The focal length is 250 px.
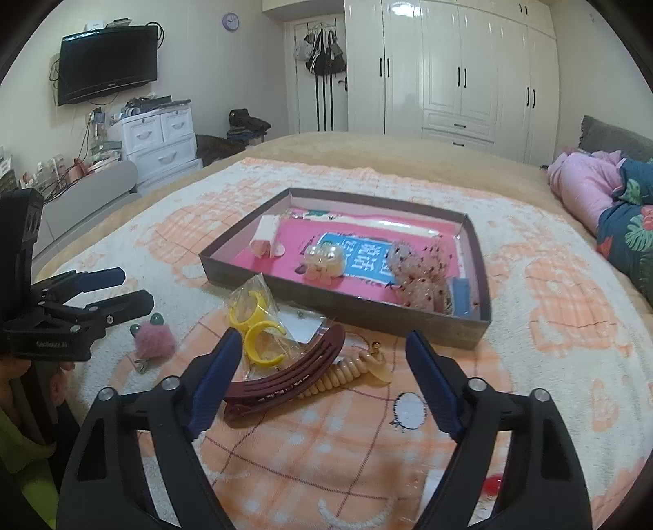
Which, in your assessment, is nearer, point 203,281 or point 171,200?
point 203,281

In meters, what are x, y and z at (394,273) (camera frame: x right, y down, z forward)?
(0.069, 0.006, 0.239)

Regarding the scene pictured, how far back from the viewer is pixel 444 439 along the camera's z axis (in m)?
0.126

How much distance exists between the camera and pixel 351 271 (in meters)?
0.283

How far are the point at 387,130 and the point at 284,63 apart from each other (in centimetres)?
177.7

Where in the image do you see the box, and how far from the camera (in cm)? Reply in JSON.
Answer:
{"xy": [339, 304], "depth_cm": 21.2}

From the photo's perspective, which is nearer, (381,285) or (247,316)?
(247,316)

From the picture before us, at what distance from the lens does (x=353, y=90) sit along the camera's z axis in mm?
2133

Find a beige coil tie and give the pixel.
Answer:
[347,371]

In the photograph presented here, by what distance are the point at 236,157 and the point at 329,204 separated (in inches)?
27.91

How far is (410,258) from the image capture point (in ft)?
0.792

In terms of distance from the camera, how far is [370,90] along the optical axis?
208.0cm

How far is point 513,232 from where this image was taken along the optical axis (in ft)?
1.149

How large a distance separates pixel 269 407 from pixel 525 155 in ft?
9.756

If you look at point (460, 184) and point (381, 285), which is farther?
point (460, 184)

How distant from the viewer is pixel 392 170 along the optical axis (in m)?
0.656

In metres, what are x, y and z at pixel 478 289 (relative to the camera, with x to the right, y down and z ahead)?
(0.159, 0.022, 0.222)

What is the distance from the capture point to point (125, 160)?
0.988 metres

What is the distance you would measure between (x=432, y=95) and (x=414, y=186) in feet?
7.374
